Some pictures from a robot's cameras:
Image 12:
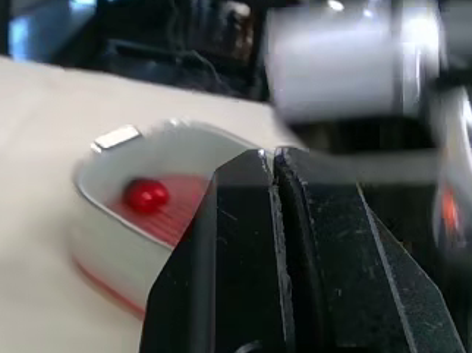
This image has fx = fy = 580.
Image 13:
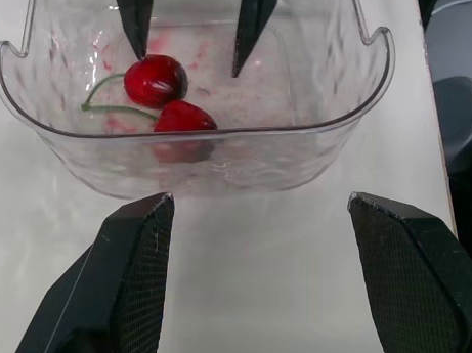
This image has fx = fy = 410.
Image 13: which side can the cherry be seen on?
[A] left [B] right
[A]
